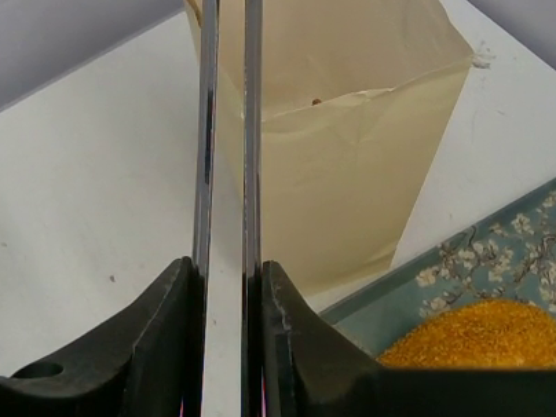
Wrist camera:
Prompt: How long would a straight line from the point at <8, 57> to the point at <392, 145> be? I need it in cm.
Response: 49.2

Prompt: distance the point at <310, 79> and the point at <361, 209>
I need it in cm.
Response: 21.5

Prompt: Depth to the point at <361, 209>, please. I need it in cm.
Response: 35.1

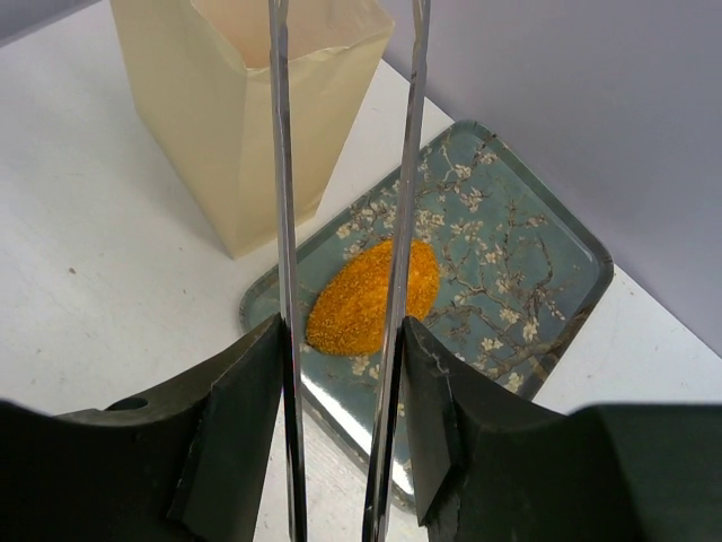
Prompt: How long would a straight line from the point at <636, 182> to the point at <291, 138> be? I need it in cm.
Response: 45.5

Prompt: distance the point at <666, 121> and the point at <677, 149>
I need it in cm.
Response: 3.7

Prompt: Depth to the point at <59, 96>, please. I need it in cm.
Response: 48.5

